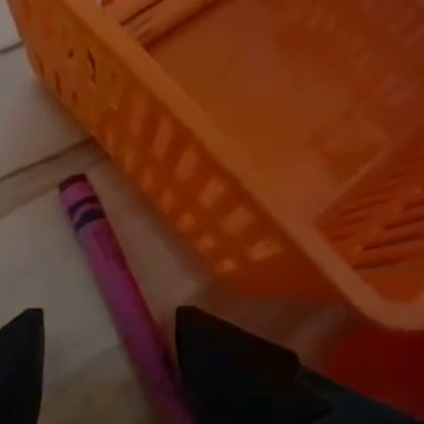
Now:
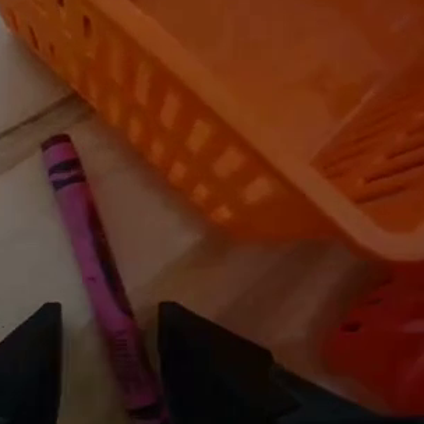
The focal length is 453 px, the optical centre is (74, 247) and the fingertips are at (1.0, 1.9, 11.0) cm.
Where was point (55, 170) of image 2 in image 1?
[75, 208]
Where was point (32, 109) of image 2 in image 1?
[50, 149]
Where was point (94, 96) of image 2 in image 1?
[110, 144]
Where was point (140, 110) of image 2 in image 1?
[154, 163]
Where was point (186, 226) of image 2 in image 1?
[192, 273]
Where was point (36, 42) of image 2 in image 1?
[60, 88]
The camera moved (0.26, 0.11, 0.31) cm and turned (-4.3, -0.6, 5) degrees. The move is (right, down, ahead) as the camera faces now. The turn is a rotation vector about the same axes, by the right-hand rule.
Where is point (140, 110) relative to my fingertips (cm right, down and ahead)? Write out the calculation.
Match in image 1: (154, 163)
Lens distortion: small
Corrected for the turn = (154, 163) rotated by (4.3, 0.6, -5) degrees = (151, 120)
Parallax in x = 151 - 140 = 11 px
Pixels from centre = 151 - 74 = 77 px
Depth = (focal length × move right - pixels from centre × move ahead) / parallax = (453 × 0.26 - 77 × 0.31) / 11 = (117.78 - 23.87) / 11 = 93.91 / 11 = 8.5 cm
Right of the camera = (x - centre x) × depth / focal length = (140 - 74) × 8.5 / 453 = 1.2 cm
Down from the camera = (y - centre y) × depth / focal length = (110 - 247) × 8.5 / 453 = -2.6 cm
From the fingertips = (right, down, depth) - fingertips = (1.2, -2.6, 8.5) - (1.0, 1.9, 11.0) = (0.2, -4.5, -2.5) cm
Between the fingers? no
